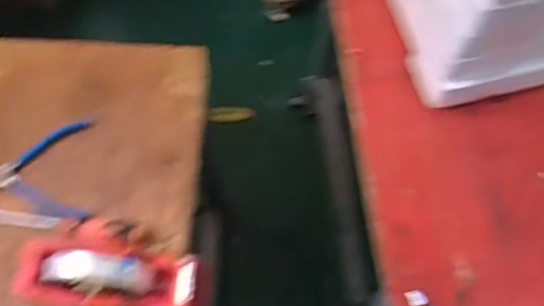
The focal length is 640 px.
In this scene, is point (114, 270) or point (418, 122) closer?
point (114, 270)

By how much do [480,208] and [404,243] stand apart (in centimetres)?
10.5

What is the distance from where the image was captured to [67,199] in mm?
797

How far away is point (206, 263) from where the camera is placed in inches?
54.18

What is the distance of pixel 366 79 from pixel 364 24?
0.085 metres

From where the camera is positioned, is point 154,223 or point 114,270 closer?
point 114,270

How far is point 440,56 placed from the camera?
75.1 centimetres

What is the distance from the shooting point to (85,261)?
2.187 feet

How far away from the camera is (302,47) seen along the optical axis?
5.469 ft

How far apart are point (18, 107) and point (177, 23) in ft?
3.015

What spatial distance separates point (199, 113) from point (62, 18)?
0.978 meters

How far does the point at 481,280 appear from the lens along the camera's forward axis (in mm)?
760

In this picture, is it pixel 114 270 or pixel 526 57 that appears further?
pixel 526 57

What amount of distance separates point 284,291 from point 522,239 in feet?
2.657

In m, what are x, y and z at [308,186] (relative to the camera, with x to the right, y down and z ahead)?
(0.085, 0.078, 1.563)

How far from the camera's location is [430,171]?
772 millimetres

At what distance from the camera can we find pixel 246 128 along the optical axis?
1.740 m

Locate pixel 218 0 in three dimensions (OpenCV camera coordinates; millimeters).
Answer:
(-144, -408, 1670)

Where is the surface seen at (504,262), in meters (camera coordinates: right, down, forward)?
(0.264, 0.123, 0.767)

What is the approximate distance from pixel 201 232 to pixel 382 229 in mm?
690

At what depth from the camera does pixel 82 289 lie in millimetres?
685
